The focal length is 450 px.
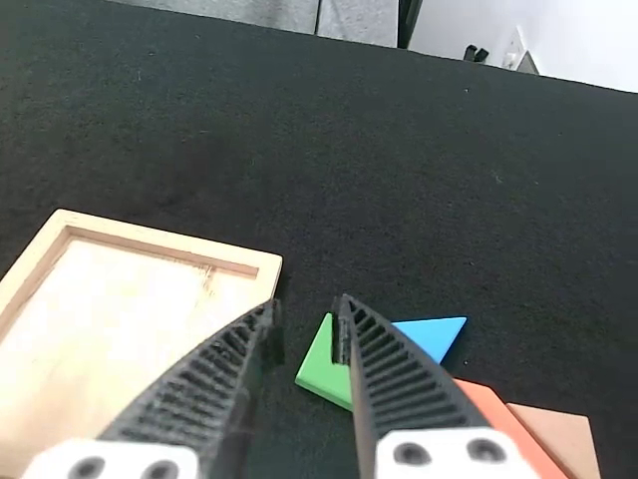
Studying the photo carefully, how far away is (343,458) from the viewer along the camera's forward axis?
0.603 ft

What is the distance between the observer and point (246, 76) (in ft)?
1.169

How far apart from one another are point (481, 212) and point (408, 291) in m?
0.084

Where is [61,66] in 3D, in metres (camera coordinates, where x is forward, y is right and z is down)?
(0.338, -0.188, -0.125)

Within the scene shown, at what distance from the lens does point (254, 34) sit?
1.313 ft

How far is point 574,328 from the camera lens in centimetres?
23.5

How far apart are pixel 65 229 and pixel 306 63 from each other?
0.234 m

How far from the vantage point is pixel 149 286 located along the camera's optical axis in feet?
0.727

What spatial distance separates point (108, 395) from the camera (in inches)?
7.36

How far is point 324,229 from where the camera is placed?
0.261 metres

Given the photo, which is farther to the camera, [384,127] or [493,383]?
[384,127]

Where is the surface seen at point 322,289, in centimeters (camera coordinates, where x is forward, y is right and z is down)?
(23.4, 0.5, 2.9)

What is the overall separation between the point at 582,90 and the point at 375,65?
180 millimetres

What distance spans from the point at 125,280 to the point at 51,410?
64 mm

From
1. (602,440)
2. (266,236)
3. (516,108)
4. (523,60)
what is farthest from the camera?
(523,60)

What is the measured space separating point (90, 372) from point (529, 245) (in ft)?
0.792

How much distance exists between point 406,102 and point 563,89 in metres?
0.145

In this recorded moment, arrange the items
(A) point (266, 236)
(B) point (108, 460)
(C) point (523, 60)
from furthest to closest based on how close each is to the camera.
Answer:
(C) point (523, 60) > (A) point (266, 236) > (B) point (108, 460)

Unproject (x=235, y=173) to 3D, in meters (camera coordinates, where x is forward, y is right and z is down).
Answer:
(0.284, -0.049, -0.038)

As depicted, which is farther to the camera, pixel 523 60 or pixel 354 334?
pixel 523 60

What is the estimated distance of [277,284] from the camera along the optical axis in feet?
0.761

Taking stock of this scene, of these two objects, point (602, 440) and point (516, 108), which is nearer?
point (602, 440)

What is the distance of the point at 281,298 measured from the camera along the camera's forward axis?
22.7cm
